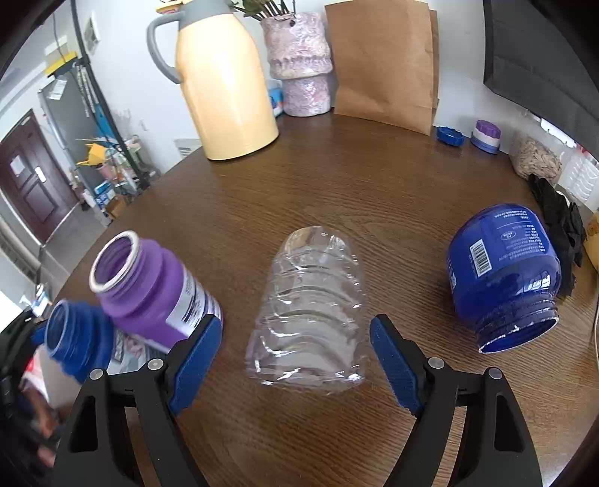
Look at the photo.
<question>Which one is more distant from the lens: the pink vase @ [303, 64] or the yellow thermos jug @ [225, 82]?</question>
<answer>Of the pair the pink vase @ [303, 64] and the yellow thermos jug @ [225, 82], the one farther out is the pink vase.</answer>
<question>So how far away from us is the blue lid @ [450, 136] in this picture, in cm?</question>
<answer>Looking through the camera, the blue lid @ [450, 136] is about 28.5 centimeters away.</answer>
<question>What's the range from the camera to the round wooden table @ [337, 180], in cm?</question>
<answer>The distance between the lens and the round wooden table @ [337, 180] is 26.4 centimeters.</answer>
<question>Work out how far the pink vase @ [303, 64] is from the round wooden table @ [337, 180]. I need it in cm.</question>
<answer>Straight-line distance, the pink vase @ [303, 64] to the round wooden table @ [337, 180]: 27.5 centimeters.</answer>
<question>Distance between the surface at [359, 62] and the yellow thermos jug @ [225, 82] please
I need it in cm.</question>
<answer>A straight line from the surface at [359, 62] to the yellow thermos jug @ [225, 82] would be 25.2 centimeters long.</answer>
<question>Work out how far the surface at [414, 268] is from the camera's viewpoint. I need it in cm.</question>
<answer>Seen from the camera, the surface at [414, 268] lies at a depth of 17.6 centimeters.</answer>
